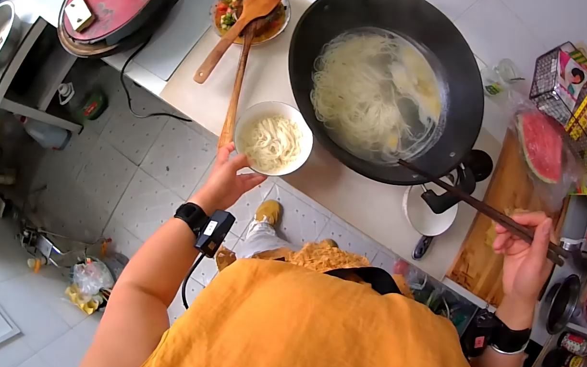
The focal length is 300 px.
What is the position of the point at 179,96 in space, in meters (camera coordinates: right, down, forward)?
(-0.249, -0.189, 0.591)

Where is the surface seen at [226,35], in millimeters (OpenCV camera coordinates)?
(-135, -301, 537)

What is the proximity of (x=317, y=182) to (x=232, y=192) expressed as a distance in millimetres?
200

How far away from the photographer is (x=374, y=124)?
1.673ft

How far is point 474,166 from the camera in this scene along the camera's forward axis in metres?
0.608

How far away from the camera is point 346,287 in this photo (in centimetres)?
28.1

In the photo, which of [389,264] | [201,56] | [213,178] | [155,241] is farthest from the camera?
[389,264]

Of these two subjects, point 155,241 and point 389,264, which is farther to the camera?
point 389,264

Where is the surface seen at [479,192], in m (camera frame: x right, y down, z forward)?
(0.464, 0.028, 0.631)

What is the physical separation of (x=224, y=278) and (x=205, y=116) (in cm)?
41.1

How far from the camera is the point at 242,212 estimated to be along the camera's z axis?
4.211 feet

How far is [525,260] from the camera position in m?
0.246

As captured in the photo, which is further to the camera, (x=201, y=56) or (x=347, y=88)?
(x=201, y=56)

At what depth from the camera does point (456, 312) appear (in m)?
1.203

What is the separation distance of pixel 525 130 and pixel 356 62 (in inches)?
20.07

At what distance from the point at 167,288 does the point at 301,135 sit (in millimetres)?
367

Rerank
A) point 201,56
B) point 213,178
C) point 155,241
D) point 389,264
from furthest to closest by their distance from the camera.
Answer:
point 389,264 > point 201,56 > point 213,178 > point 155,241

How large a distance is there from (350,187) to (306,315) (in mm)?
406

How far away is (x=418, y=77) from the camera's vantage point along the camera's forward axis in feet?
1.694

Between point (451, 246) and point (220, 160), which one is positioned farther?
point (451, 246)

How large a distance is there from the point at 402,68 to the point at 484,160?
299 mm

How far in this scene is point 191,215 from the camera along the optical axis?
1.390ft

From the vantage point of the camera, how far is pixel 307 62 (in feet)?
1.583
